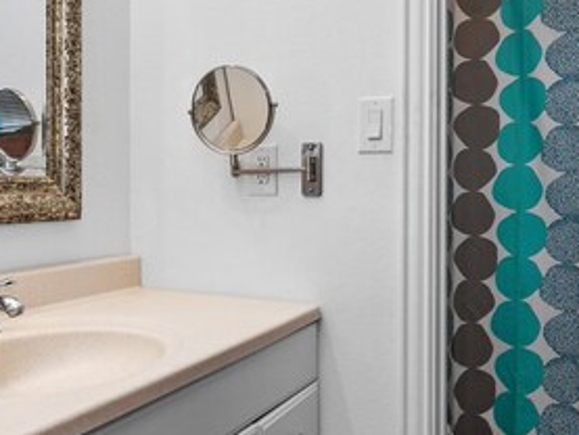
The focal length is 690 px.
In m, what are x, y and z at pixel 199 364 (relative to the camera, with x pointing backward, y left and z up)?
(-1.06, 0.14, -0.23)

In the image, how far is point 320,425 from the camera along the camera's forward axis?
158 centimetres

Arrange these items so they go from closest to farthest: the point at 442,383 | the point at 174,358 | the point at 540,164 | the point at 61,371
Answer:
the point at 174,358
the point at 61,371
the point at 442,383
the point at 540,164

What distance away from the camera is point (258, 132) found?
1.53m

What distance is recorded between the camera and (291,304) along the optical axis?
155cm

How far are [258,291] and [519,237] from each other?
1.05 meters

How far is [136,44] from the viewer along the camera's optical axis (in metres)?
1.75

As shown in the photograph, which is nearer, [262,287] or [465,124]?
[262,287]

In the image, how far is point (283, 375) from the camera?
139cm

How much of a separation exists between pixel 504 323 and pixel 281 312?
1.13 meters

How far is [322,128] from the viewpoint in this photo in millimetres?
1558

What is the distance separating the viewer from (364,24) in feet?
4.94

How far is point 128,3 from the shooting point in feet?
5.75

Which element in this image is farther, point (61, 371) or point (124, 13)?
point (124, 13)

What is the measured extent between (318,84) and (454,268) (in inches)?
41.3

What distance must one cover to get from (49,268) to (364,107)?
0.77 m

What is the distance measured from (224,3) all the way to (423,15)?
49 centimetres

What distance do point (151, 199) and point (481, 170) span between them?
1.14 meters

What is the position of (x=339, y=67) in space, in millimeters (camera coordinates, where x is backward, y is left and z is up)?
(-1535, -108, 333)

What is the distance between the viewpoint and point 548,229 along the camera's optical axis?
2.25 m

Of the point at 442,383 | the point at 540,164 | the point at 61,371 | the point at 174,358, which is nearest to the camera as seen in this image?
the point at 174,358

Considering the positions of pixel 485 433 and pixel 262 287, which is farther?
pixel 485 433

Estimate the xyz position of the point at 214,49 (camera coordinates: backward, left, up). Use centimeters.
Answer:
(-166, 19, 41)
